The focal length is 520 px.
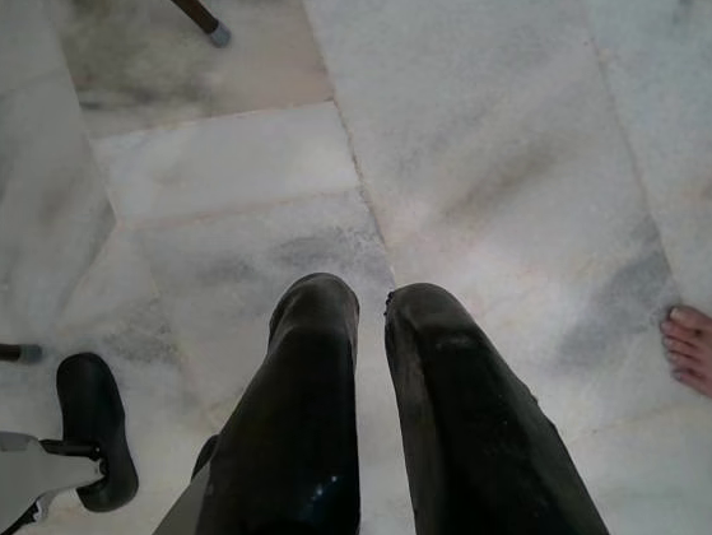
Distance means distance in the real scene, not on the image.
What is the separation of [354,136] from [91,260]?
0.367m

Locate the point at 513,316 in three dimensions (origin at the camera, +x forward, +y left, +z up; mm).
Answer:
(633, -194, -60)

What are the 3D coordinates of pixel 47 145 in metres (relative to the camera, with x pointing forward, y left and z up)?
(0.650, 0.392, 0.155)

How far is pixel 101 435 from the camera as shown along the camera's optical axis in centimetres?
61.1

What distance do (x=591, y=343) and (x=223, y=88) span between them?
0.553 metres

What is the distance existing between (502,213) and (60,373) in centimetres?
58.3

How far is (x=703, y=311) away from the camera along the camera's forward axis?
61.9 centimetres

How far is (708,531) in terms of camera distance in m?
0.625

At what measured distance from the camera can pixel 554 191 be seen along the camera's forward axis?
0.628m

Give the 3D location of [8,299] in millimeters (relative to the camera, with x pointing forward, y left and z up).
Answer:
(658, 448, -42)

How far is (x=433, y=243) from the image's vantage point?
63.3cm

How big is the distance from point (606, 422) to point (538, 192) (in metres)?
0.293

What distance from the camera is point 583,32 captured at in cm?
62.4

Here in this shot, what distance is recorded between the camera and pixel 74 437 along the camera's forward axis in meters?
0.610

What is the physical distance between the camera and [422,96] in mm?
631

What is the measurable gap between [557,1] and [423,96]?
19.8cm

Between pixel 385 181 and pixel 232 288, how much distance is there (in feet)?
0.759

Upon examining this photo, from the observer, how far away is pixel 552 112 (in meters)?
0.626
